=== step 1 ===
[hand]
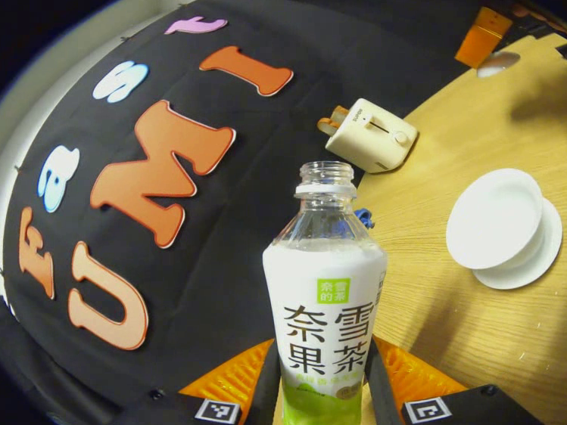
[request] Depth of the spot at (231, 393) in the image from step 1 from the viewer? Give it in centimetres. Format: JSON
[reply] {"value_cm": 7.2}
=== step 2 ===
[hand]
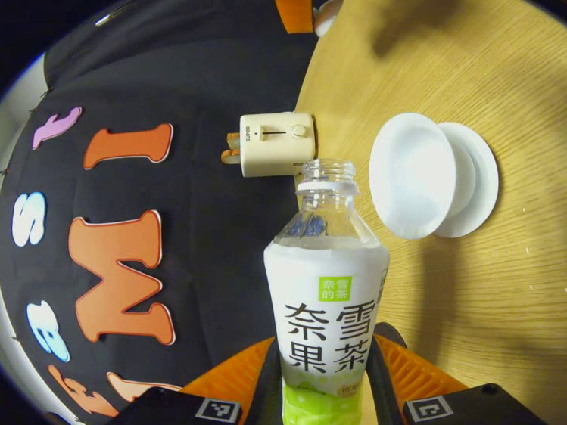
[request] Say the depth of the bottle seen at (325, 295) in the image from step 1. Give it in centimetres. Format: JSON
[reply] {"value_cm": 8.5}
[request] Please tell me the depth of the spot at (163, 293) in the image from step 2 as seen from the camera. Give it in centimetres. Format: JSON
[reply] {"value_cm": 52.4}
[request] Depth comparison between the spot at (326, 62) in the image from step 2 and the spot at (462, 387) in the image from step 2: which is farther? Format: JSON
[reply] {"value": "spot at (326, 62) in the image from step 2"}
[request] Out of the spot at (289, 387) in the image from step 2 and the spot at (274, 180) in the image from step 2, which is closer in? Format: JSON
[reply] {"value": "spot at (289, 387) in the image from step 2"}
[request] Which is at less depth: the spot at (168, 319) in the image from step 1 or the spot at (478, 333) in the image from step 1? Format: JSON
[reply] {"value": "spot at (478, 333) in the image from step 1"}
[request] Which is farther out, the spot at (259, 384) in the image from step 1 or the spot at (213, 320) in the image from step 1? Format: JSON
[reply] {"value": "spot at (213, 320) in the image from step 1"}
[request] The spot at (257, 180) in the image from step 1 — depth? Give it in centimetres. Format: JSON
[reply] {"value_cm": 62.0}
